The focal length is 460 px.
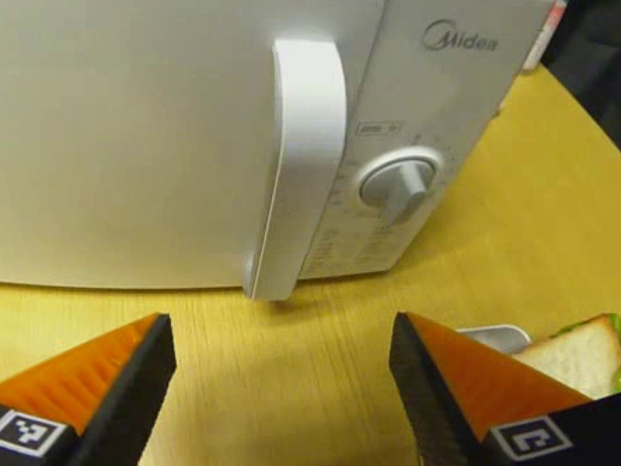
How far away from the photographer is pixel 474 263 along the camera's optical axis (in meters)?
0.332

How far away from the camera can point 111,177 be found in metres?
0.178

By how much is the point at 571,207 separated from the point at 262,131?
0.345 meters

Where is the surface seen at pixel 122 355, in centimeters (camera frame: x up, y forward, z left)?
(-4.4, 12.2, 5.4)

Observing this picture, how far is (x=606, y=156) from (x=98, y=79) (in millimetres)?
515

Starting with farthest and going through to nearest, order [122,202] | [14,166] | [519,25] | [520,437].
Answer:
[122,202] > [14,166] > [519,25] > [520,437]

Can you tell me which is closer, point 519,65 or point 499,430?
point 499,430

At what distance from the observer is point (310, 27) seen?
0.127 meters

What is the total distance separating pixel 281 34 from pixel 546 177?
14.40 inches

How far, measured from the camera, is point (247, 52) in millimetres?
132

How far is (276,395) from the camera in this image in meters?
0.259

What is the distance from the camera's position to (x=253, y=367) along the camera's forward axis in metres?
0.267

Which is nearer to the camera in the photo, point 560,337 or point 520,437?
point 520,437

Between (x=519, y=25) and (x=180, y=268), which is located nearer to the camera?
(x=519, y=25)

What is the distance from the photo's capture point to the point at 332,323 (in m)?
0.290

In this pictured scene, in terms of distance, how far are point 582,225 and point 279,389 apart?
31.1 cm

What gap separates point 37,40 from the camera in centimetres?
11.0

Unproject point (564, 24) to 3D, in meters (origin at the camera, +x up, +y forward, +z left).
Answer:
(0.383, 0.614, -0.459)

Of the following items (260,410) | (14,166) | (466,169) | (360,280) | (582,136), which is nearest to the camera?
(14,166)

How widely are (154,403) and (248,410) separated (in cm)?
13.6

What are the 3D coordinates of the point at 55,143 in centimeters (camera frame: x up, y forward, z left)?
(3.6, 15.4, 10.1)

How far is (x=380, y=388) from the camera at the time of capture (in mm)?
267

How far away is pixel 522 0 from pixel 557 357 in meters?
0.198
